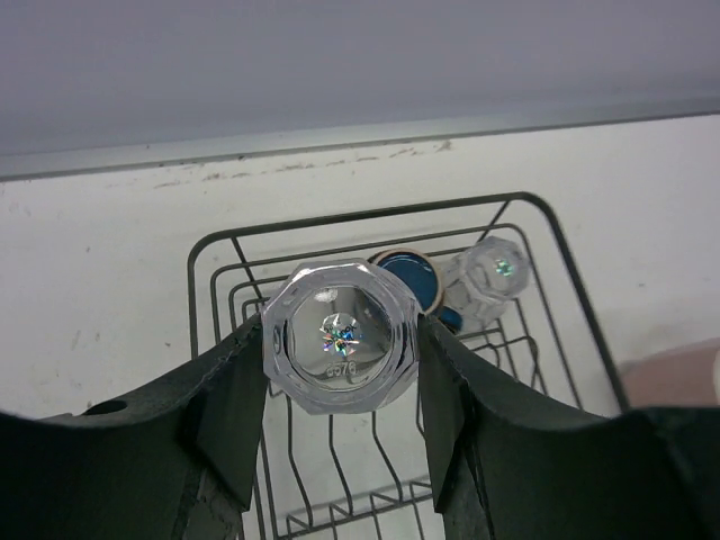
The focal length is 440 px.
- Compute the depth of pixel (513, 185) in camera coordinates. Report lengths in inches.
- 17.8 inches
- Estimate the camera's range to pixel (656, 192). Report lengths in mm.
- 478 millimeters
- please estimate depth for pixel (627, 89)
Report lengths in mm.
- 517 millimeters
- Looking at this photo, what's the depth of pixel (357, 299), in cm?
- 15.9 centimeters
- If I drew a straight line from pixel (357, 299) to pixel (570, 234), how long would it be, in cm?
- 35.6 centimeters
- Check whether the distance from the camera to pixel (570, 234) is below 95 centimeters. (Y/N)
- Y
